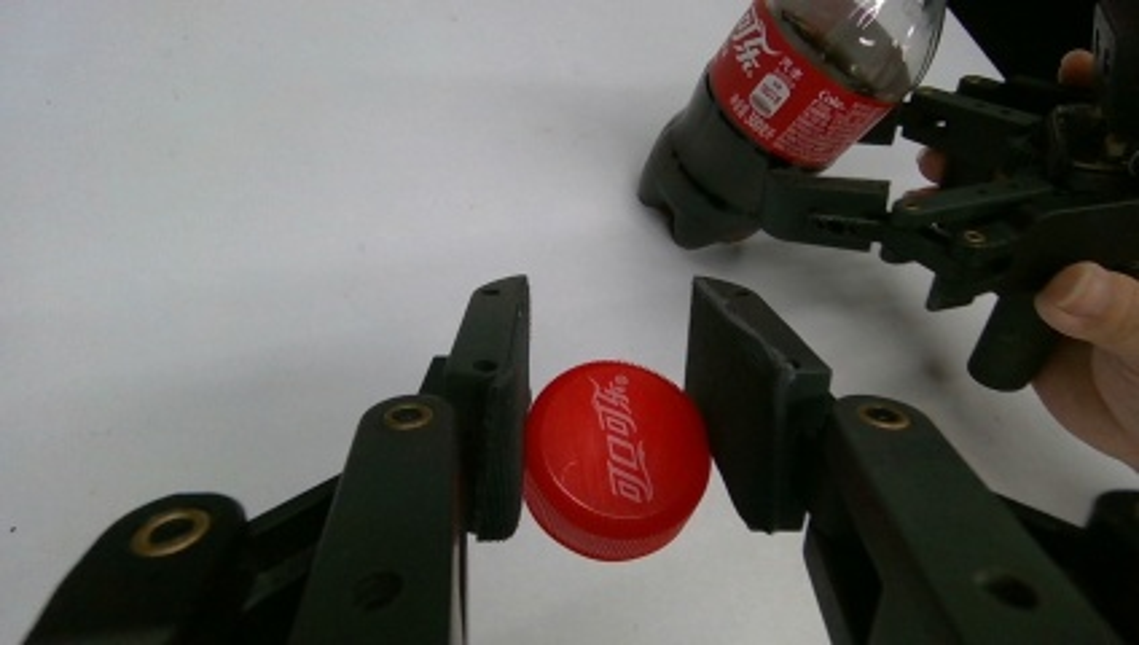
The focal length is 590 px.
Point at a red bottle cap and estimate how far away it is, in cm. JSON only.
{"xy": [616, 455], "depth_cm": 8.7}
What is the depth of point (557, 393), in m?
0.092
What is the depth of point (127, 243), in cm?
17.3
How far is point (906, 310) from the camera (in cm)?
29.6
